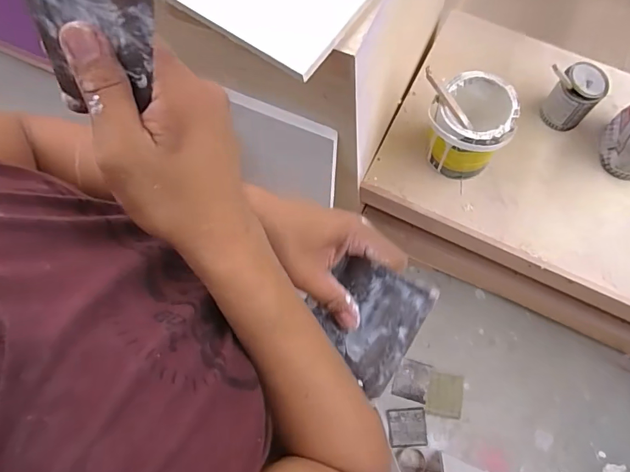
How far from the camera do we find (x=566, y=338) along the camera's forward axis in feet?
4.28

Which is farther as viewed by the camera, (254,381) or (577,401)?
(577,401)

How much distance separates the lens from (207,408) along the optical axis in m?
0.22

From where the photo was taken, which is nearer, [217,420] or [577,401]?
[217,420]

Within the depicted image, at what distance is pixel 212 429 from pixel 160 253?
0.13 metres

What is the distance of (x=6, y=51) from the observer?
1837 millimetres

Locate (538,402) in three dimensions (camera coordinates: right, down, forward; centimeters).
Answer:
(73.1, 54.5, 132.1)

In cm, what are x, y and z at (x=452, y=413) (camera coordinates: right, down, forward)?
(45.6, 58.6, 135.6)

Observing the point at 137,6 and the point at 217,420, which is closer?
the point at 137,6

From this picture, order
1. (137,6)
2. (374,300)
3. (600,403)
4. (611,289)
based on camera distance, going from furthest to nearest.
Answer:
1. (600,403)
2. (611,289)
3. (374,300)
4. (137,6)

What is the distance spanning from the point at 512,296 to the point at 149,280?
1.26 metres

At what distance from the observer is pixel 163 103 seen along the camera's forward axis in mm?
221

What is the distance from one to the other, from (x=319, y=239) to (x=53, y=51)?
202 millimetres

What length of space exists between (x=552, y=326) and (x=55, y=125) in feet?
4.64

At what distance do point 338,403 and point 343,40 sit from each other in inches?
18.96

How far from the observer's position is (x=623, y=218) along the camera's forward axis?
0.95 metres

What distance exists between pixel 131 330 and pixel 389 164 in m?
0.92

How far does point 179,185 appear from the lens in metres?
0.23

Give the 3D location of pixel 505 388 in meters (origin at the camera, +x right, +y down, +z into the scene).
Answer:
(0.629, 0.505, 1.344)

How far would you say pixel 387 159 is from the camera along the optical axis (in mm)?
1077

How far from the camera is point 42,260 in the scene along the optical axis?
23.3 centimetres

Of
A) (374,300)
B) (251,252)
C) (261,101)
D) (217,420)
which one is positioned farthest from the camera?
(261,101)

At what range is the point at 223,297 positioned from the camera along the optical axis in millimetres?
267
